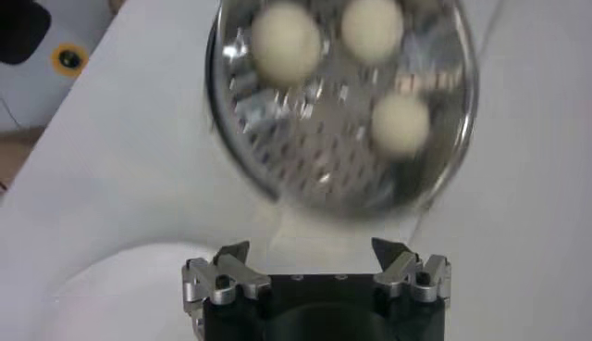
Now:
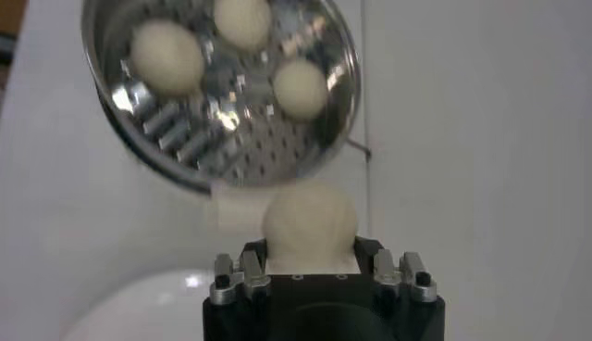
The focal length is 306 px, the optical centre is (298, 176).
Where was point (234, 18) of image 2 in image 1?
[365, 28]
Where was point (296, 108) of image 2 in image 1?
[387, 143]
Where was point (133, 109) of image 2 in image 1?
[233, 81]
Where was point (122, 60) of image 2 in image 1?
[240, 28]
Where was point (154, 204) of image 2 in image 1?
[204, 173]
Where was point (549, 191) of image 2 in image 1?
out of view
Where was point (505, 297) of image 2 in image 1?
out of view
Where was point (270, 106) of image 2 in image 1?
[362, 128]
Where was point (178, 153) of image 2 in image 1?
[257, 141]
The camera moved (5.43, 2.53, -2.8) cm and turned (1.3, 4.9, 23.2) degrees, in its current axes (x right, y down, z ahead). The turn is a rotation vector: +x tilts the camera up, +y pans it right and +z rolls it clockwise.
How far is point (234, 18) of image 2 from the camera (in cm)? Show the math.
In image 1: (365, 28)
Lens distortion: small
Corrected for the turn = (365, 28) rotated by (-1.3, -4.9, -23.2) degrees = (277, 28)
Parallax in x = 277 - 234 = 43 px
Pixels from centre = 277 - 298 = -21 px
Depth = (focal length * move right - pixels from centre * move ahead) / parallax = (306 * 5.43 - (-21) * (-2.8)) / 43 = (1661.58 - 58.8) / 43 = 1602.78 / 43 = 37.3 cm
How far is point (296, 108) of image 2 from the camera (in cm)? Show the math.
In image 1: (387, 143)
Lens distortion: small
Corrected for the turn = (387, 143) rotated by (-1.3, -4.9, -23.2) degrees = (341, 124)
Parallax in x = 341 - 296 = 45 px
Pixels from centre = 341 - 298 = 43 px
Depth = (focal length * move right - pixels from centre * move ahead) / parallax = (306 * 5.43 - 43 * (-2.8)) / 45 = (1661.58 - (-120.4)) / 45 = 1781.98 / 45 = 39.6 cm
